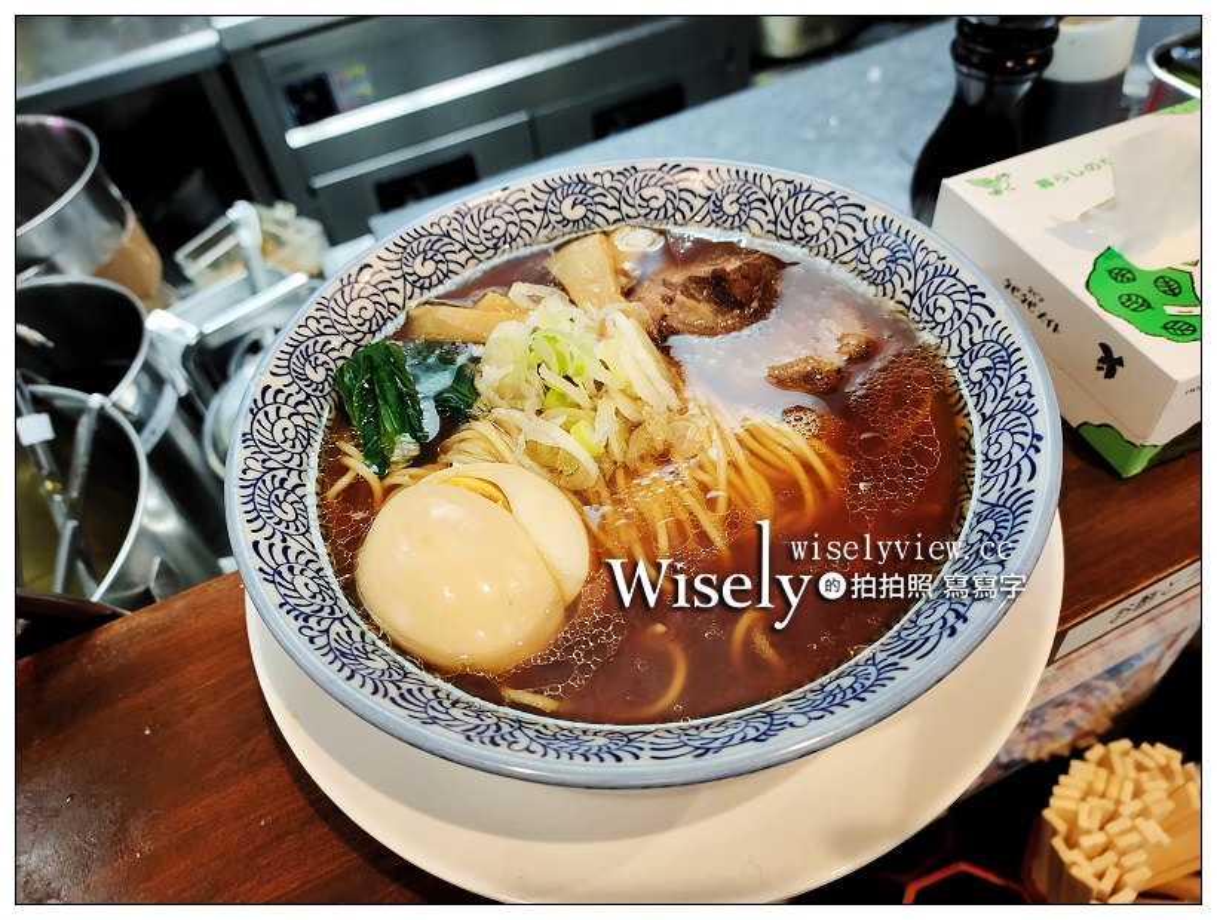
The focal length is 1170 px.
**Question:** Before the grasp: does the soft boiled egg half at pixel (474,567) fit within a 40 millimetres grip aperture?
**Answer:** No

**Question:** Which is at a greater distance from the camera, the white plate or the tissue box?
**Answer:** The tissue box

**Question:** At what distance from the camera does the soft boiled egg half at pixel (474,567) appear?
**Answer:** 299 millimetres

